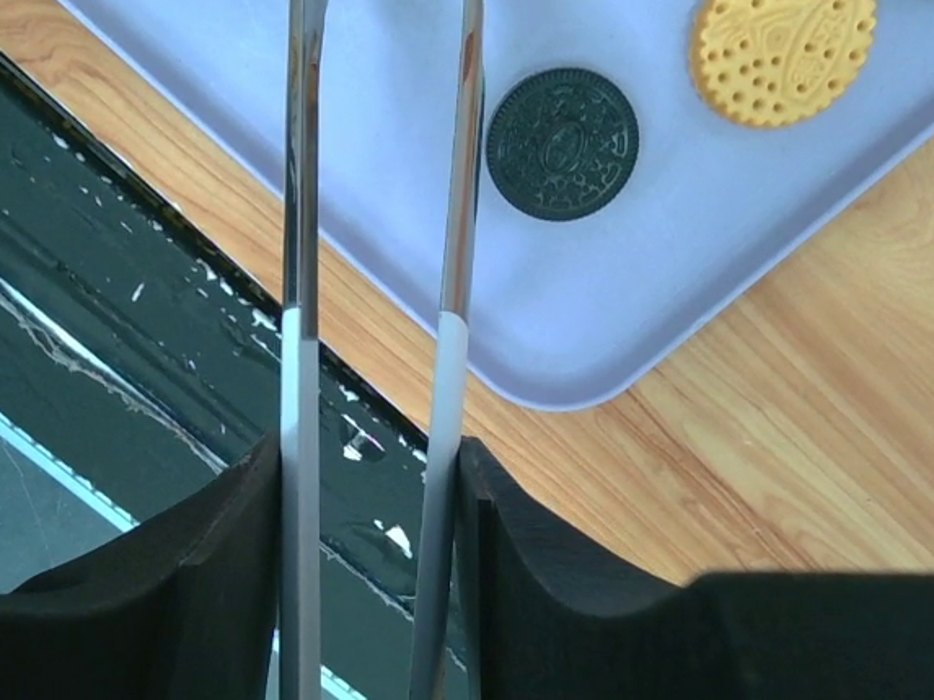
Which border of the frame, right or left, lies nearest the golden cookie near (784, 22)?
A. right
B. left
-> A. right
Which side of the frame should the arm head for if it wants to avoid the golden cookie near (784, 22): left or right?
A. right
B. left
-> B. left
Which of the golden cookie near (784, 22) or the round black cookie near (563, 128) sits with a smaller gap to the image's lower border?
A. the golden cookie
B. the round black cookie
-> B. the round black cookie
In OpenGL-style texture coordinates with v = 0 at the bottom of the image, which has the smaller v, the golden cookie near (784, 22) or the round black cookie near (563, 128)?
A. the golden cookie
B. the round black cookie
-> B. the round black cookie
